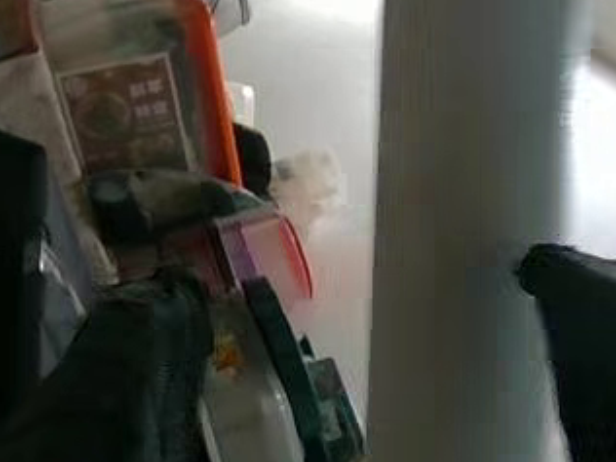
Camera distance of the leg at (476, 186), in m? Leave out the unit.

0.102

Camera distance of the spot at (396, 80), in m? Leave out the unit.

0.109

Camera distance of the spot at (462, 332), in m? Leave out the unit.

0.106

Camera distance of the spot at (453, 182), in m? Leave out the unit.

0.103

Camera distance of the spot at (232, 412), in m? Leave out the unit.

1.266

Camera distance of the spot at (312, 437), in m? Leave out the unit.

1.322

